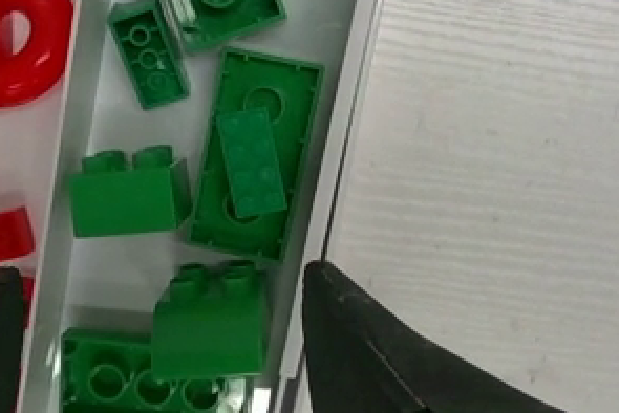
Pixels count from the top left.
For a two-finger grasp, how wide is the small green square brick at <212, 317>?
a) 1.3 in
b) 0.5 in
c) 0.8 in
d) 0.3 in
a) 1.3 in
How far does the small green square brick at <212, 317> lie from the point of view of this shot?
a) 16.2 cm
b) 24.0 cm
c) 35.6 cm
b) 24.0 cm
